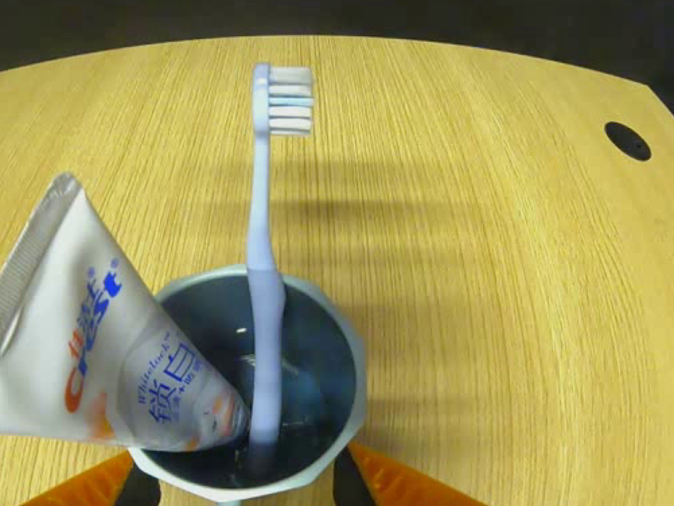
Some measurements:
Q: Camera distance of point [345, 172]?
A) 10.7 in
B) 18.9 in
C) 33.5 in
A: A)
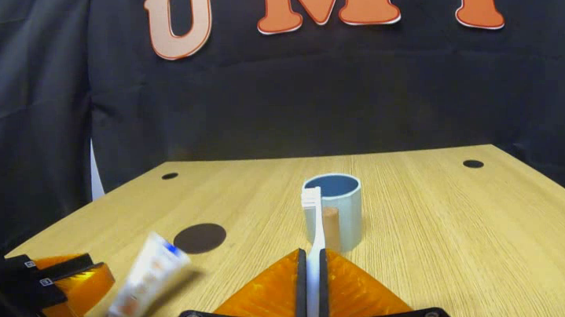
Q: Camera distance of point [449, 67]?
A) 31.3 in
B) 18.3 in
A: B)
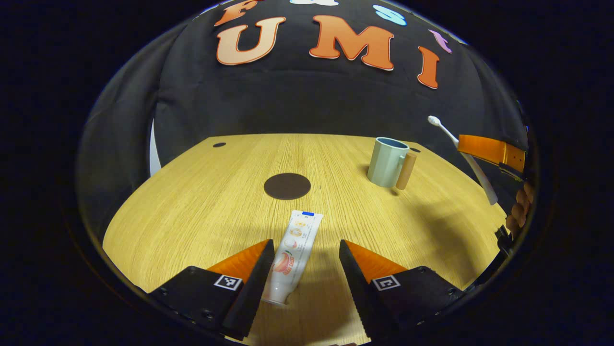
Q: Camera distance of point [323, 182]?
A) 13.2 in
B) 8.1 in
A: A)
